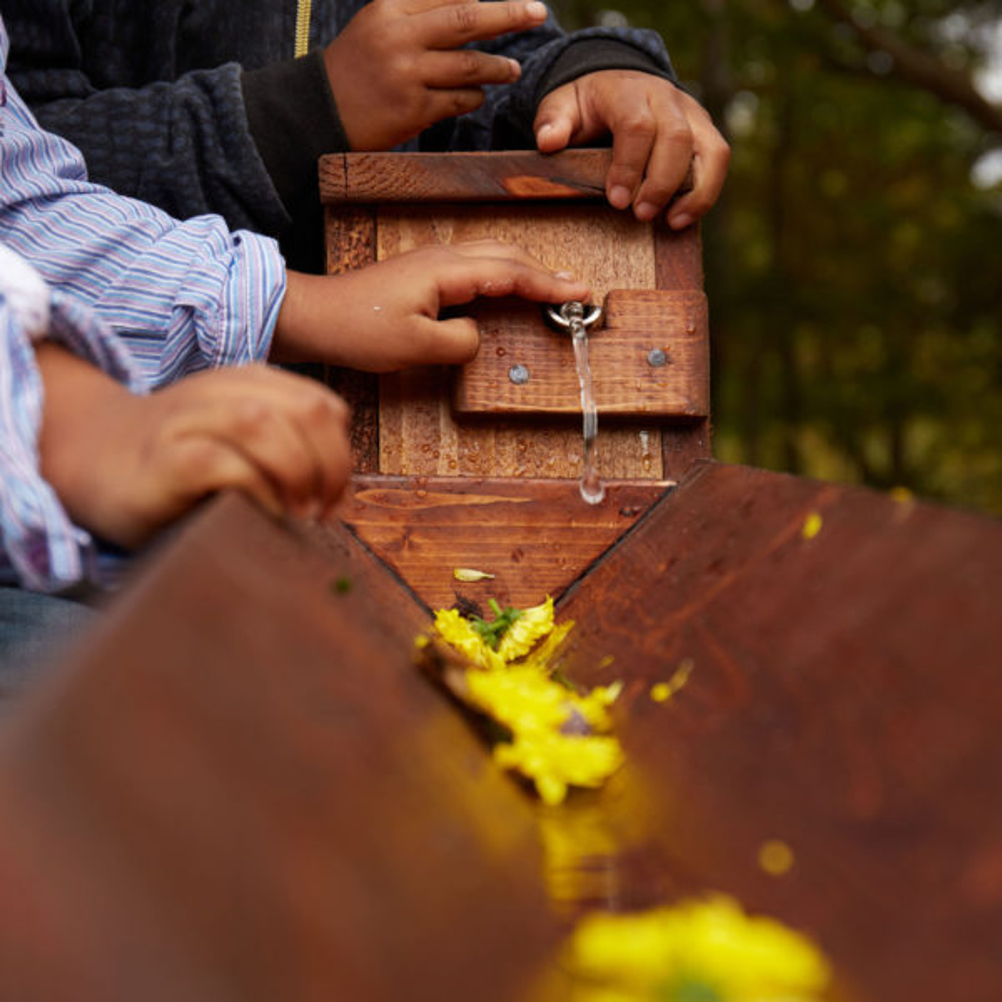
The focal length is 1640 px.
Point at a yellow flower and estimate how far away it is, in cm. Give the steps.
Location: (698, 954)
Endpoints: (571, 944), (825, 964)
Span in pixels = √((825 − 571)² + (964 − 944)²) = 255 px
True span ≈ 5.3 cm
Depth = focal length × true span ÷ span in pixels = 1640 × 5.3 ÷ 255 = 34.1 cm
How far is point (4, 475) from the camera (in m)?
0.390
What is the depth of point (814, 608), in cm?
41.1
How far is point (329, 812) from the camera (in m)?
0.336
